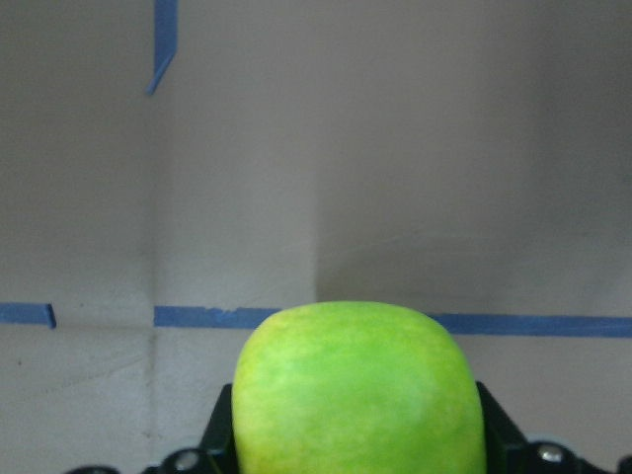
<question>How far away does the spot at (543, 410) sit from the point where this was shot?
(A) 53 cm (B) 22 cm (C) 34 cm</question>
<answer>B</answer>
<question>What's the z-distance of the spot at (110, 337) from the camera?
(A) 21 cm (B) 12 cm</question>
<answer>A</answer>
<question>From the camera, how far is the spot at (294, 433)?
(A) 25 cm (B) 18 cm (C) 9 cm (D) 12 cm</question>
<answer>D</answer>
